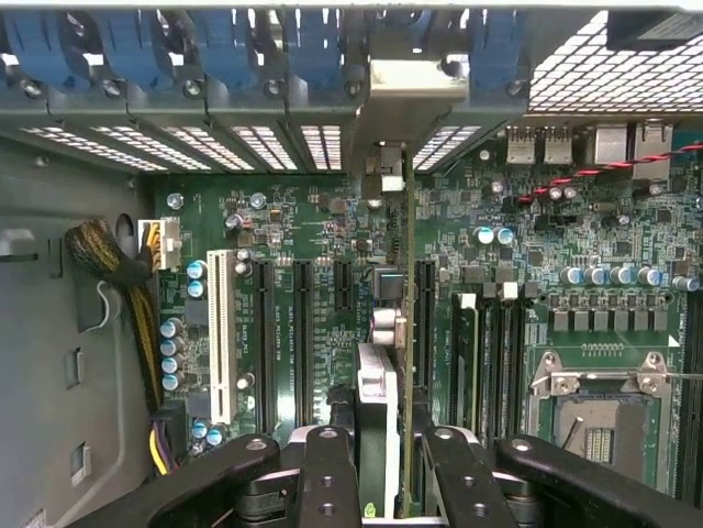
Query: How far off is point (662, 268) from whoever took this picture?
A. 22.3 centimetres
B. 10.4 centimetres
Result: A.
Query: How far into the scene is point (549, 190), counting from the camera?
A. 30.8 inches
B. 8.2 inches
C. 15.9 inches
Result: B.
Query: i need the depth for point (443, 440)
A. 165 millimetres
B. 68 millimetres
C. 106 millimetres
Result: C.
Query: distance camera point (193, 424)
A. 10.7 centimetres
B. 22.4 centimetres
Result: B.
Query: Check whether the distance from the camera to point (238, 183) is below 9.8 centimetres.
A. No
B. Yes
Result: A.
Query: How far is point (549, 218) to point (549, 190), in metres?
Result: 0.014 metres
